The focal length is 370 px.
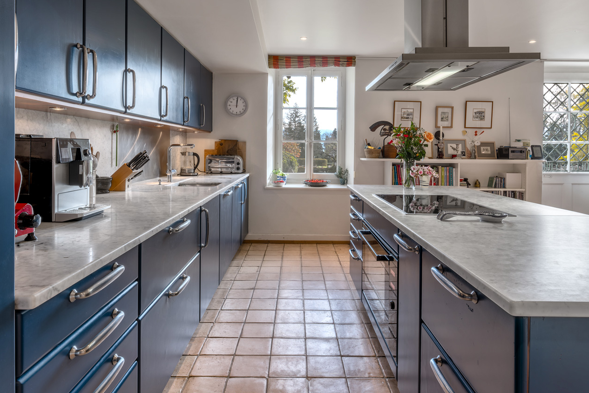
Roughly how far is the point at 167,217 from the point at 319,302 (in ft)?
5.21

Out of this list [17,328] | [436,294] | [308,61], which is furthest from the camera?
[308,61]

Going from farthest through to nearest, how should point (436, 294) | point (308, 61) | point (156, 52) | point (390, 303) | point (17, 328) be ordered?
point (308, 61)
point (156, 52)
point (390, 303)
point (436, 294)
point (17, 328)

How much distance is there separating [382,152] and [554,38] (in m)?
2.25

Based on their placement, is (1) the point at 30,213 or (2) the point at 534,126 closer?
(1) the point at 30,213

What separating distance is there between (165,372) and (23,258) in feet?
3.03

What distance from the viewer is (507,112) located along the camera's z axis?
4.85 meters

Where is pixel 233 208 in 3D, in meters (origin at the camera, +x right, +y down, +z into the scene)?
(-0.58, 0.11, 3.62)

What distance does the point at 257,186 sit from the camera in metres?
4.89

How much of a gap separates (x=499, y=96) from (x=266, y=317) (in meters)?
4.24

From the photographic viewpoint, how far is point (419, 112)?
4.81 m

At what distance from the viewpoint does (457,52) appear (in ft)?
6.61

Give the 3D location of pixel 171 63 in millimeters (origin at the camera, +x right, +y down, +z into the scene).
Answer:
(-999, -1086, 3067)

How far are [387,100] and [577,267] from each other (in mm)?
4120

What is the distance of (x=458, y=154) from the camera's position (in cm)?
485

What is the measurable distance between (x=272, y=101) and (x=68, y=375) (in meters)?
4.45

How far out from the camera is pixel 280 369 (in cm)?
202

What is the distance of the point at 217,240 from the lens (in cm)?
287

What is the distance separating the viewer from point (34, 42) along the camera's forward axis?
140cm

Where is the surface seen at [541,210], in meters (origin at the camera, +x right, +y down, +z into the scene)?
(1.31, 0.07, 1.92)

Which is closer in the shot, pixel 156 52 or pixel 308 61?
pixel 156 52

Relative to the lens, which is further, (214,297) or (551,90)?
(551,90)

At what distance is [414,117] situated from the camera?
481 cm
